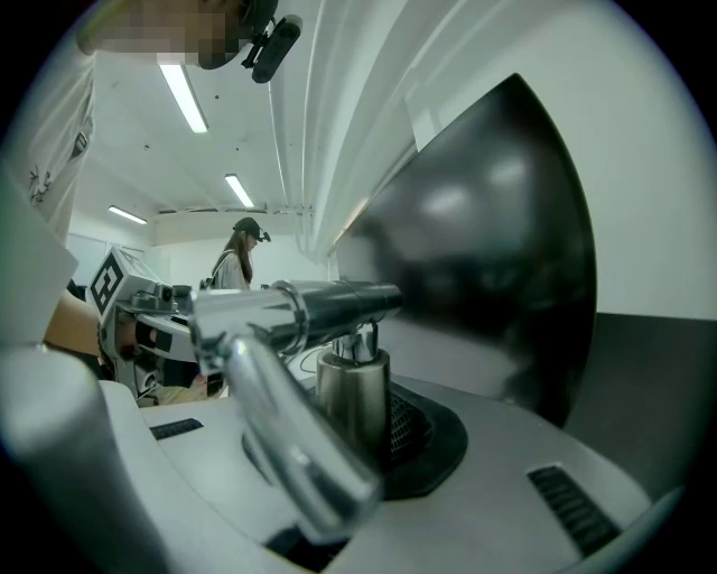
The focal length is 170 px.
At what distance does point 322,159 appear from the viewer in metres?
1.619

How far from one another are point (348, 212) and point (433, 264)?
170.8cm

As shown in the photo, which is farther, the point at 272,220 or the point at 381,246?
the point at 272,220

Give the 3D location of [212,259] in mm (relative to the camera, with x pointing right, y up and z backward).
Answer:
(-3541, 644, -3278)

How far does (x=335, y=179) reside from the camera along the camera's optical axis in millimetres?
1378

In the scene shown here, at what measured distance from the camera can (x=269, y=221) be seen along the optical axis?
3836 mm

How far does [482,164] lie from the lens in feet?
0.365

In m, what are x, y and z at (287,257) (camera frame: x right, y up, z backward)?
(-1.732, 0.693, -3.818)

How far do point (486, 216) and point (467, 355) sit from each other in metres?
0.139

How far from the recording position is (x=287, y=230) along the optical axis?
12.918 ft

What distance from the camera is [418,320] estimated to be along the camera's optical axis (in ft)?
0.762

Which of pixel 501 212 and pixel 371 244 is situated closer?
pixel 501 212

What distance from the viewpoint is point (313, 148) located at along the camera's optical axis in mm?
972

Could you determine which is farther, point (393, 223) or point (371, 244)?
point (371, 244)

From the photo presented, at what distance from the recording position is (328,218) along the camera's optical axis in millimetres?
2223

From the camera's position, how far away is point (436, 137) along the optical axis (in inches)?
5.81

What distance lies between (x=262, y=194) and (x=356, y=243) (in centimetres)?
407.6

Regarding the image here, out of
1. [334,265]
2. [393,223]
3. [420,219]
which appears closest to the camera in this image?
[420,219]

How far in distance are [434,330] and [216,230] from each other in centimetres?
504.9

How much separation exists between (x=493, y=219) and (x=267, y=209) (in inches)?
191.07

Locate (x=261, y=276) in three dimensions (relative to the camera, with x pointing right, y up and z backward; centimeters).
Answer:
(-225.4, 23.0, -355.3)

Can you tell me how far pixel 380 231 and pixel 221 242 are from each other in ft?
15.459

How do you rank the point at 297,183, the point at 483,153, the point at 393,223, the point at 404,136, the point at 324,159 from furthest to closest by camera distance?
the point at 297,183, the point at 324,159, the point at 404,136, the point at 393,223, the point at 483,153
